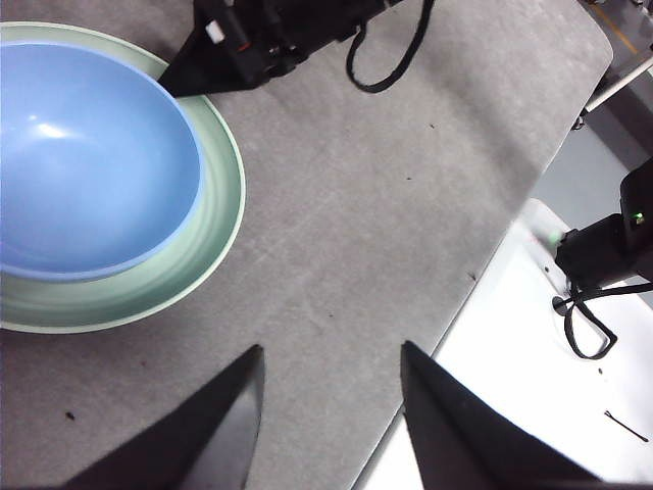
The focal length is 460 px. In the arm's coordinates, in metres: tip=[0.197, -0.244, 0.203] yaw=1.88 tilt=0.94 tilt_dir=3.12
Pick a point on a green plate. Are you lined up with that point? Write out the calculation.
Green plate: pixel (116, 300)
Where the gripper would land, going straight down: (209, 441)
Offset right in the picture ≈ -0.064 m
Offset up in the picture ≈ 0.069 m
Picture right, in the arm's axes = (cos(yaw), sin(yaw)) = (cos(1.88), sin(1.88)) = (-0.304, 0.953)
Picture up, in the arm's axes = (-sin(yaw), cos(yaw)) = (-0.953, -0.304)
Move = offset right × picture right + offset up × picture up = -0.064 × (-0.304, 0.953) + 0.069 × (-0.953, -0.304) = (-0.046, -0.082) m
Target = tip + move = (0.197, -0.244) + (-0.046, -0.082) = (0.151, -0.326) m
Distance to move = √((-0.046)² + (-0.082)²) = 0.094 m
Lined up (within 0.02 m)? 0.094 ≥ 0.02, so no
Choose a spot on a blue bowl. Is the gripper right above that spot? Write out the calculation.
Blue bowl: pixel (100, 157)
Where the gripper would land, going straight down: (209, 441)
Offset right in the picture ≈ -0.092 m
Offset up in the picture ≈ 0.156 m
Picture right, in the arm's axes = (cos(yaw), sin(yaw)) = (cos(1.88), sin(1.88)) = (-0.304, 0.953)
Picture up, in the arm's axes = (-sin(yaw), cos(yaw)) = (-0.953, -0.304)
Move = offset right × picture right + offset up × picture up = -0.092 × (-0.304, 0.953) + 0.156 × (-0.953, -0.304) = (-0.121, -0.135) m
Target = tip + move = (0.197, -0.244) + (-0.121, -0.135) = (0.076, -0.379) m
Distance to move = √((-0.121)² + (-0.135)²) = 0.181 m
Lined up (within 0.02 m)? 0.181 ≥ 0.02, so no
